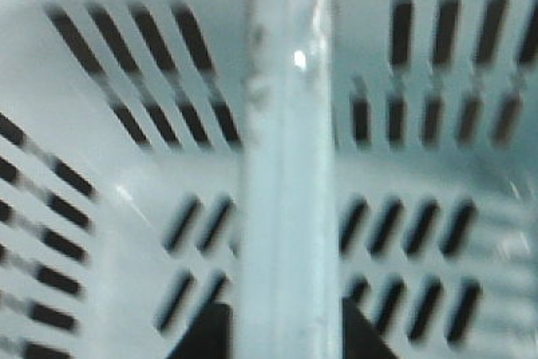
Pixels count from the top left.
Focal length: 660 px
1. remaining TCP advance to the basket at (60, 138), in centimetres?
I'd say 17.4 cm.
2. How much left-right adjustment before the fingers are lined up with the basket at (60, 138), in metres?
Something like 0.090 m to the left.
